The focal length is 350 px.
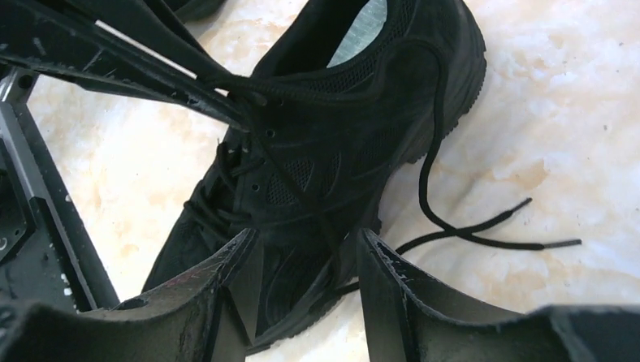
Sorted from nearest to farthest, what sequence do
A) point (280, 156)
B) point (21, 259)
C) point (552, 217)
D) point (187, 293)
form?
point (187, 293)
point (280, 156)
point (552, 217)
point (21, 259)

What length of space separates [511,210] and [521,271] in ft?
0.113

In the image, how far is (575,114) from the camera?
0.205 meters

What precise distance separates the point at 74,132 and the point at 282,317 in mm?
367

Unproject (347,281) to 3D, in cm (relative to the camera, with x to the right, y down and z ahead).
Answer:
(1.7, 6.3, 21.7)

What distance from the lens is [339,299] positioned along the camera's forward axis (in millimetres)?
219

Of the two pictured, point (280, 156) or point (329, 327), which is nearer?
point (280, 156)

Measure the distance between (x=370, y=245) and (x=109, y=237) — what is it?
302 mm

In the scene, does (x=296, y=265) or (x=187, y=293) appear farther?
(x=296, y=265)

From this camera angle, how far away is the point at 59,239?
359mm

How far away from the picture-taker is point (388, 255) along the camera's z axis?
0.111 m

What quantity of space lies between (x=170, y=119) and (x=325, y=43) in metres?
0.206

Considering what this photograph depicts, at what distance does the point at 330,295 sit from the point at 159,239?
17.2 centimetres

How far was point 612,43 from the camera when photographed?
8.27 inches

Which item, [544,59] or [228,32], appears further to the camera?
[228,32]

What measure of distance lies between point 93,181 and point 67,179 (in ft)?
0.159

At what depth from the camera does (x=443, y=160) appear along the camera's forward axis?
0.227 metres

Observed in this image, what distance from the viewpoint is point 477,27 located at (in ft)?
0.684

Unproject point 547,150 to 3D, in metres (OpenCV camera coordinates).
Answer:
(0.133, -0.018, 0.205)

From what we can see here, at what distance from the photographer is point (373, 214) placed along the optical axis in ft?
0.679

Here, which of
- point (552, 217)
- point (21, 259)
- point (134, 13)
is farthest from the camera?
point (21, 259)

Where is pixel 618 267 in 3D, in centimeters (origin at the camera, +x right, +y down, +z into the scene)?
(15.0, 4.3, 17.4)

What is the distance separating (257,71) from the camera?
0.596ft
